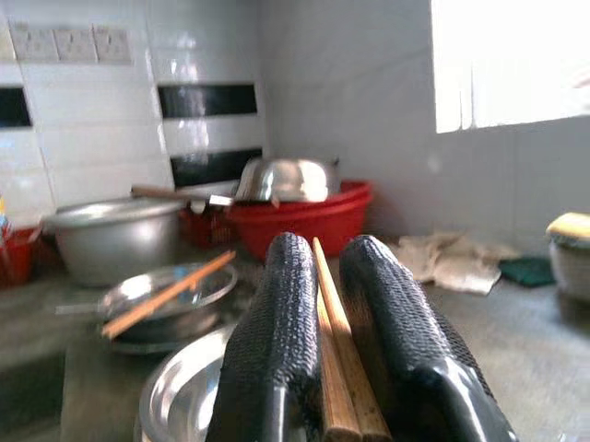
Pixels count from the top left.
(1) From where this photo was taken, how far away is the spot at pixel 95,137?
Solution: ~920 millimetres
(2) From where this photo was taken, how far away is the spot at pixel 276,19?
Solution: ~985 millimetres
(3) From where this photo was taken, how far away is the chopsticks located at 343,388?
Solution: ~66 millimetres
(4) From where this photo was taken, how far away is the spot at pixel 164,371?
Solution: ~262 millimetres
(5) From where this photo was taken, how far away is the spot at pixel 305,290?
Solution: ~70 millimetres
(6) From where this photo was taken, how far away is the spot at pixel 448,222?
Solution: ~640 millimetres
